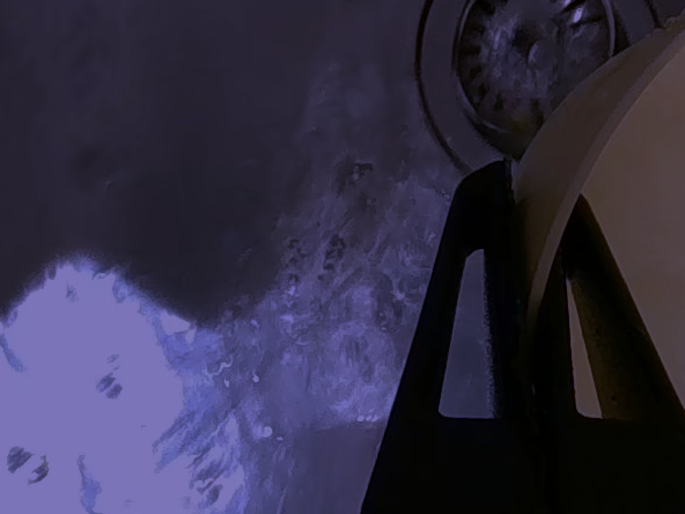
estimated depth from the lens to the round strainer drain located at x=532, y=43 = 11.7 inches
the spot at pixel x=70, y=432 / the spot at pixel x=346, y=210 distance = 4.9 inches
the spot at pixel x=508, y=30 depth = 11.6 inches
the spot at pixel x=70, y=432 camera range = 10.9 inches
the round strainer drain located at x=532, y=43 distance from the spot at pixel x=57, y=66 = 7.0 inches
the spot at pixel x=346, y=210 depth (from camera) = 11.4 inches
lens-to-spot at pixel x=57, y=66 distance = 10.4 inches
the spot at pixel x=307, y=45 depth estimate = 11.0 inches
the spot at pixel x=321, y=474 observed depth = 11.7 inches
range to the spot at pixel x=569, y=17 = 11.8 inches
